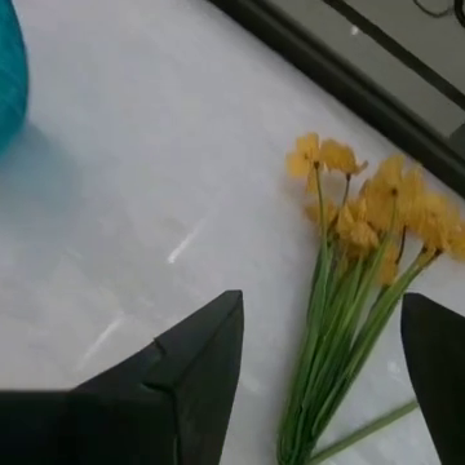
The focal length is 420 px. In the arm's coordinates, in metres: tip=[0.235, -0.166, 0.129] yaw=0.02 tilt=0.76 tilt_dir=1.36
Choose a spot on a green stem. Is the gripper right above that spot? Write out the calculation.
Green stem: pixel (371, 428)
Spot straight below the gripper: (253, 355)
Error right in the image ≈ 0.068 m
Error up in the image ≈ -0.038 m
Image right, in the arm's axes = (cos(yaw), sin(yaw)) = (cos(0.02), sin(0.02)) = (1.000, 0.020)
Image up, in the arm's axes = (-sin(yaw), cos(yaw)) = (-0.020, 1.000)
Move = error right * image right + error up * image up = 0.068 * (1.000, 0.020) + (-0.038) * (-0.020, 1.000) = (0.069, -0.037) m
Target = tip + move = (0.235, -0.166) + (0.069, -0.037) = (0.304, -0.203) m
Distance to move = sqrt(0.069^2 + (-0.037)^2) = 0.078 m
Lined up (within 0.02 m)? 0.078 >= 0.02, so no
